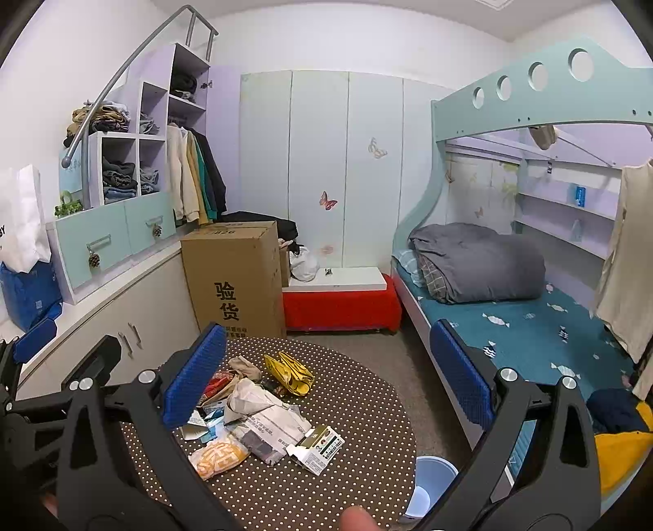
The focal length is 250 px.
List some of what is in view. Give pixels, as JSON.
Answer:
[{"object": "blue bin", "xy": [430, 486]}]

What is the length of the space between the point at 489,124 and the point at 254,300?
4.757 ft

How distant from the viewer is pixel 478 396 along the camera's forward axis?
0.203 feet

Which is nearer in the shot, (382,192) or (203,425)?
(203,425)

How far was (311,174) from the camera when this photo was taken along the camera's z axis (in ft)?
5.565

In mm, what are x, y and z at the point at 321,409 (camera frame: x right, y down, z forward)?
(-11, 291, 400)

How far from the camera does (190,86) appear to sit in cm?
123.3

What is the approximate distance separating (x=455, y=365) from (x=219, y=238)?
1.140 m

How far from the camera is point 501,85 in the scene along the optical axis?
0.775m

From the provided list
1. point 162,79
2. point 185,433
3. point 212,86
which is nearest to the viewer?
point 185,433

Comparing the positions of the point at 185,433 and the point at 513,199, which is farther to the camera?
the point at 513,199

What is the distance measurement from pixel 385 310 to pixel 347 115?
136.1 cm

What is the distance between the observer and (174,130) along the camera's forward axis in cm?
106.5

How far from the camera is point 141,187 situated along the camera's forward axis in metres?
0.922

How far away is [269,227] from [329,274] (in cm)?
67.9

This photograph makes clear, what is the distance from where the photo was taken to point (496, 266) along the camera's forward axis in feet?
4.023

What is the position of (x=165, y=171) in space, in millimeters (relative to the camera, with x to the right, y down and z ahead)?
(-847, -423, 1076)

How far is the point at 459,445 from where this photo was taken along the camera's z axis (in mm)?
788
